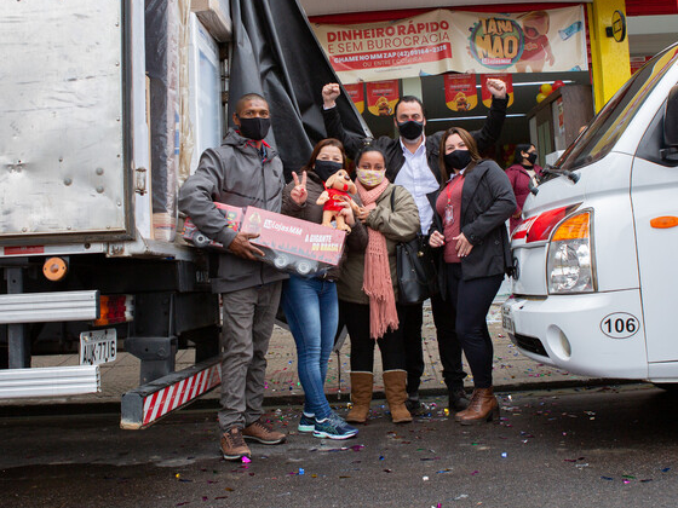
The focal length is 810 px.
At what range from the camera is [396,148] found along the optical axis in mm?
5721

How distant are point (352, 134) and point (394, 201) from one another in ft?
2.93

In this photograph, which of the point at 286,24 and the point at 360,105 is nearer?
the point at 286,24

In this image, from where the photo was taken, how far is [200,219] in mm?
4196

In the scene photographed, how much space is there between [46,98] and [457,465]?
2716 mm

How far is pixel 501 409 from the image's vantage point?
19.2 feet

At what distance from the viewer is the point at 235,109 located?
189 inches

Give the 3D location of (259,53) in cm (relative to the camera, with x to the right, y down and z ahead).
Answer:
(-53, -135, 541)

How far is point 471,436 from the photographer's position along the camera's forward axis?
5.01 metres

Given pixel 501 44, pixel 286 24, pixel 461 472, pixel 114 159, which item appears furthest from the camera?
pixel 501 44

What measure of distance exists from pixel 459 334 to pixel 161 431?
2178 mm

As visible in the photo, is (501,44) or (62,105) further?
(501,44)

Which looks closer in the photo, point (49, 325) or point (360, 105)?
point (49, 325)

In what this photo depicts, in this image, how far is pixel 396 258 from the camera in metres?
5.32

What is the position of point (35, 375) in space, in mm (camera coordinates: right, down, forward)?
(-1244, 494, 3447)

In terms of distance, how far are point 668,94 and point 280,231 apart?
2.17 metres

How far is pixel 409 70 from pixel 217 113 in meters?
6.14

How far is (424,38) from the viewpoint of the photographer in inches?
426

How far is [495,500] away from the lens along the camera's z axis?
3752 mm

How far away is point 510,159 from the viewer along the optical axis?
536 inches

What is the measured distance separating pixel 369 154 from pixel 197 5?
1441 millimetres

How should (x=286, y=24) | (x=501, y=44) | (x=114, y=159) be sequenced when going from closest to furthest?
(x=114, y=159)
(x=286, y=24)
(x=501, y=44)

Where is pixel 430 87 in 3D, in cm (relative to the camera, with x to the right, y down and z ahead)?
(127, -231, 1111)
